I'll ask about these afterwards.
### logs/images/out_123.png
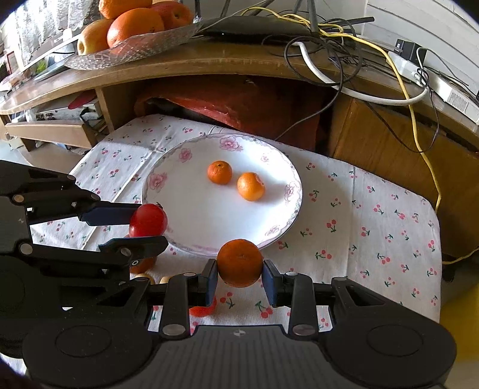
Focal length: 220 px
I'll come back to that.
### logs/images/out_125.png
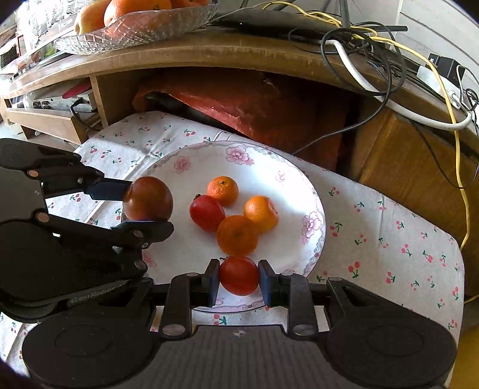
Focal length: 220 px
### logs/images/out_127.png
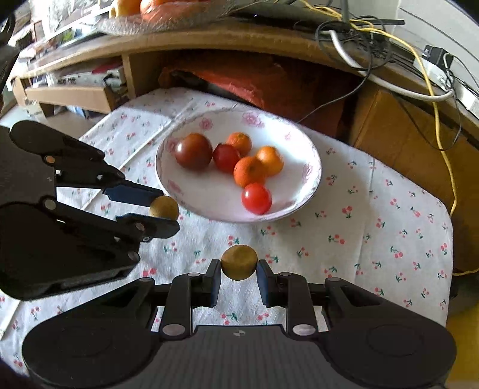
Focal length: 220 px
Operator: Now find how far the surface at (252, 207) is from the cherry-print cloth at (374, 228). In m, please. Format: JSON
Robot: {"estimate_m": 0.146}
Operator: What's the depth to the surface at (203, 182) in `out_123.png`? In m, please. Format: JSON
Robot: {"estimate_m": 0.282}
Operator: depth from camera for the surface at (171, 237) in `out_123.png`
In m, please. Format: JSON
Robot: {"estimate_m": 0.215}
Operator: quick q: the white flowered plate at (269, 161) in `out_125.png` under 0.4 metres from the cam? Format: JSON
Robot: {"estimate": true}
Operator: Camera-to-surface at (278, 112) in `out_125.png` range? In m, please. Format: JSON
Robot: {"estimate_m": 0.297}
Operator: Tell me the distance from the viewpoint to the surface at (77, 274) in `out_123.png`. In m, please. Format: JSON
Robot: {"estimate_m": 0.087}
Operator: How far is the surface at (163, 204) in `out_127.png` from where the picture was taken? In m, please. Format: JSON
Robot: {"estimate_m": 0.174}
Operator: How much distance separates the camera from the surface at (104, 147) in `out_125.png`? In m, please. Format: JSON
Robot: {"estimate_m": 0.278}
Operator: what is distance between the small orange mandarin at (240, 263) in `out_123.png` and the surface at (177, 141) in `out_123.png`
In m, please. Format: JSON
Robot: {"estimate_m": 0.271}
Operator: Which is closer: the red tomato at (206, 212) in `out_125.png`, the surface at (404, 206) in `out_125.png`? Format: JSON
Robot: {"estimate": "red tomato at (206, 212) in `out_125.png`"}
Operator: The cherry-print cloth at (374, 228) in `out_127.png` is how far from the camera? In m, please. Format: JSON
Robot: {"estimate_m": 0.222}
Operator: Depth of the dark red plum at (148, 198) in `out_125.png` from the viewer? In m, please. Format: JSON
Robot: {"estimate_m": 0.157}
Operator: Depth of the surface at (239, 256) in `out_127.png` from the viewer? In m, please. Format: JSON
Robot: {"estimate_m": 0.141}
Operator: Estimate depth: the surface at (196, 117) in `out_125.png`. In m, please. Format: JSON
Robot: {"estimate_m": 0.321}
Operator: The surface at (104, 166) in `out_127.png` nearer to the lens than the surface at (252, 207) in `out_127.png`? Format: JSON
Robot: {"estimate": true}
